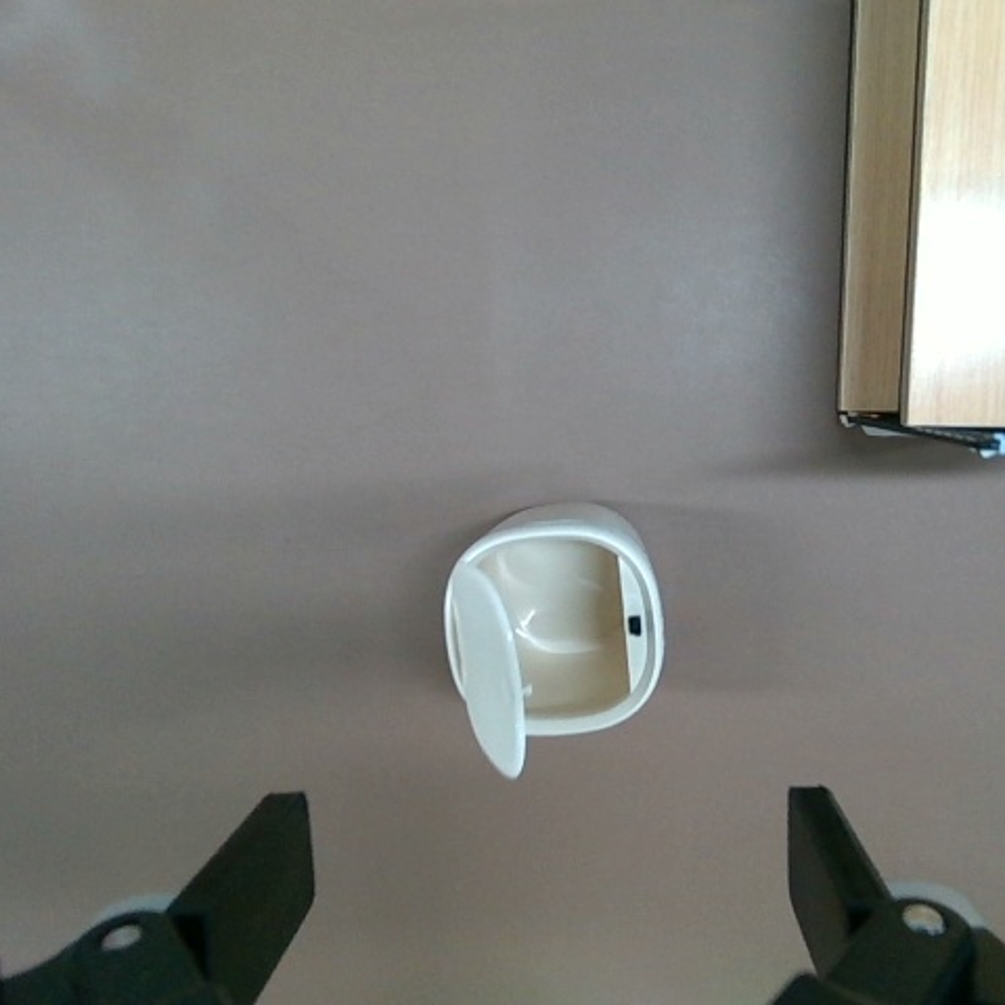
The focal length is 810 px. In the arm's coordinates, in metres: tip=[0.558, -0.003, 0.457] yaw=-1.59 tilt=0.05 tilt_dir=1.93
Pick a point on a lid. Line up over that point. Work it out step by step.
Lid: pixel (488, 658)
Spot straight below the gripper: (629, 483)
Error right in the image ≈ -0.082 m
Error up in the image ≈ -0.090 m
Image right, in the arm's axes = (cos(yaw), sin(yaw)) = (cos(-1.59), sin(-1.59)) = (-0.019, -1.000)
Image up, in the arm's axes = (-sin(yaw), cos(yaw)) = (1.000, -0.019)
Move = error right * image right + error up * image up = -0.082 * (-0.019, -1.000) + (-0.090) * (1.000, -0.019) = (-0.088, 0.084) m
New position = tip + move = (0.558, -0.003) + (-0.088, 0.084) = (0.470, 0.081) m
Distance to move = sqrt((-0.088)^2 + 0.084^2) = 0.122 m
Lined up to begin with (within 0.02 m)? 0.122 >= 0.02, so no
